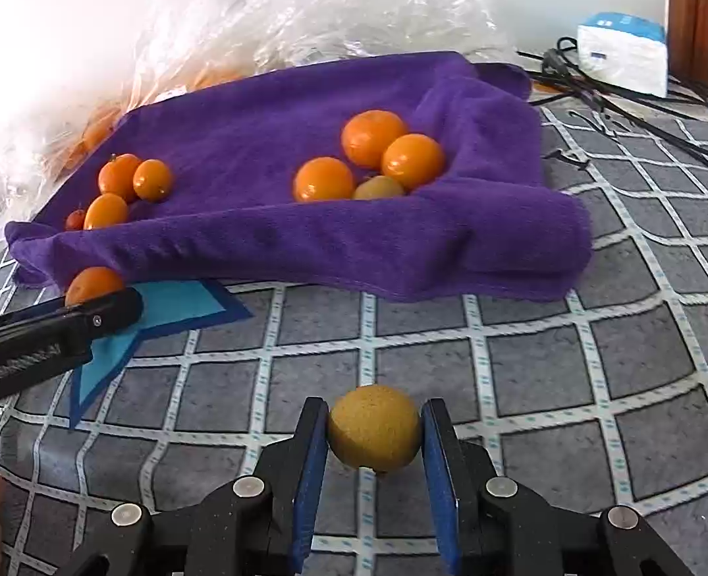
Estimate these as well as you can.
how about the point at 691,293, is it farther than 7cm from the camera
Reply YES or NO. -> YES
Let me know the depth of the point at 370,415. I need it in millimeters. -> 104mm.
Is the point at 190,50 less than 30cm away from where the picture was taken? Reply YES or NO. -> NO
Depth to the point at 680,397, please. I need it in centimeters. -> It's about 10cm away.
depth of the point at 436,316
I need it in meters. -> I'd say 0.16m.
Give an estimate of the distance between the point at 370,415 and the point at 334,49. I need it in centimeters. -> About 34cm apart.
